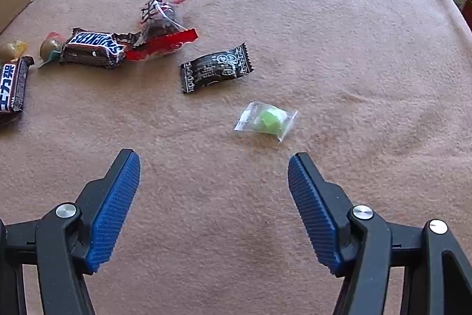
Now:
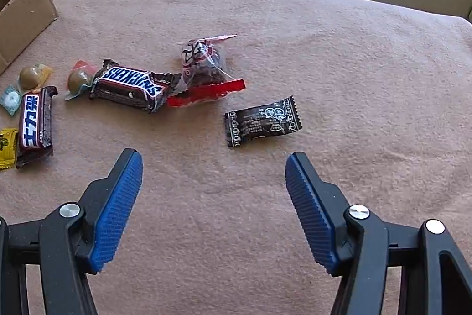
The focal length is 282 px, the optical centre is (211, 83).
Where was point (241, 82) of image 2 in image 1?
[192, 31]
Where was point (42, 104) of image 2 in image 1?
[18, 73]
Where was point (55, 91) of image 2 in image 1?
[31, 61]
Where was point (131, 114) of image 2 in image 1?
[96, 73]
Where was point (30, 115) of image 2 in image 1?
[5, 82]
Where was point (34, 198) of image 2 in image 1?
[8, 158]
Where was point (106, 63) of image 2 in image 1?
[75, 31]
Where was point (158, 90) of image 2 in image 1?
[120, 49]
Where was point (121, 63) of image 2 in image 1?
[88, 29]
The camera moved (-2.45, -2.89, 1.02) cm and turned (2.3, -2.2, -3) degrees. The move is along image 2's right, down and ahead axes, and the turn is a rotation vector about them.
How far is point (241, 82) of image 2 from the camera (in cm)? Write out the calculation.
Same point in image 1: (192, 31)
Lens distortion: small
Corrected for the turn = (192, 31) rotated by (-2.3, 2.2, 3) degrees = (205, 42)
Disparity in y = 42 - 82 = -40 px
Pixels from centre = 42 - 83 = -41 px
Depth = (focal length * move down - pixels from centre * move ahead) / disparity = (282 * (-2.89) - (-41) * 1.02) / (-40) = (-814.98 - (-41.82)) / (-40) = -773.16 / (-40) = 19.3 cm
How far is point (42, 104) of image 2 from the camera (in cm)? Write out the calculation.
Same point in image 1: (18, 73)
Lens distortion: too large to triangulate
Depth ~ 21.2 cm
